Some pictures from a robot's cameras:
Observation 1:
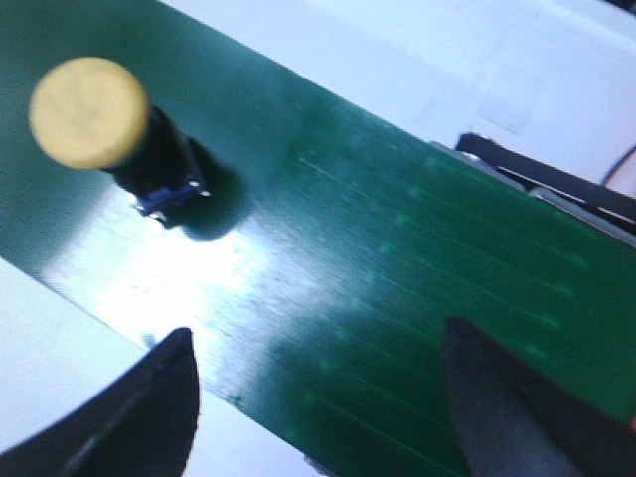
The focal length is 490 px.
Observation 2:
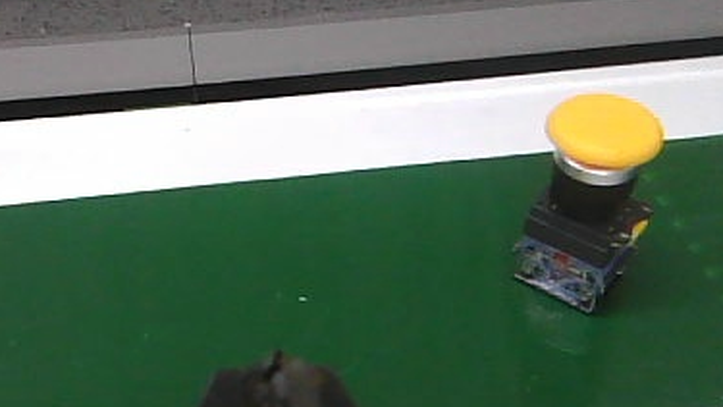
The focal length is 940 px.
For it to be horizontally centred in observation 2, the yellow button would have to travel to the left.
